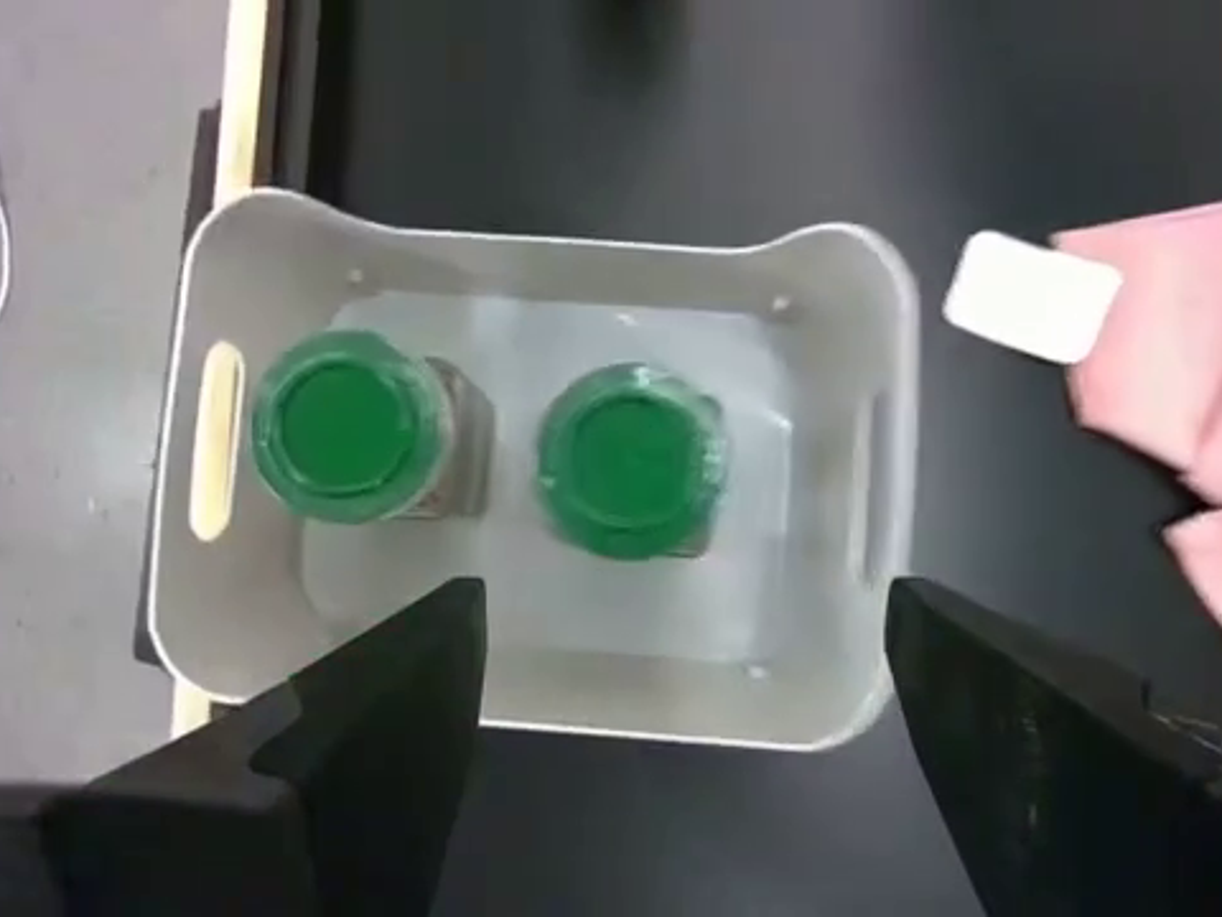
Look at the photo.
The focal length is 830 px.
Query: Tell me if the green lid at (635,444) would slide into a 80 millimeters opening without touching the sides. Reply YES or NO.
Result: YES
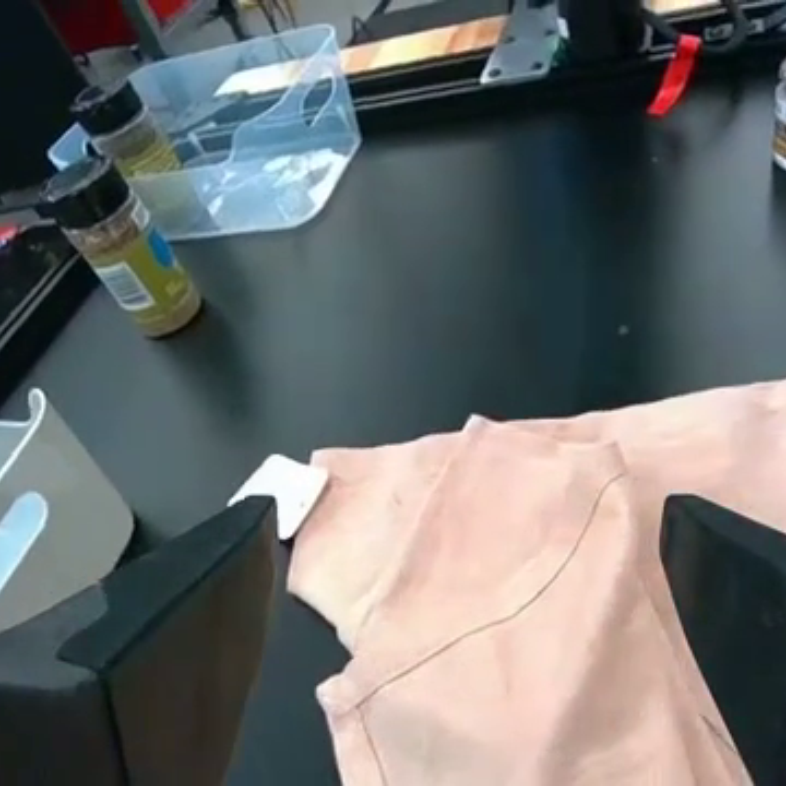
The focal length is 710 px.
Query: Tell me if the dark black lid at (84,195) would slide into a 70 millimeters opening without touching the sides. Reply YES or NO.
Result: YES
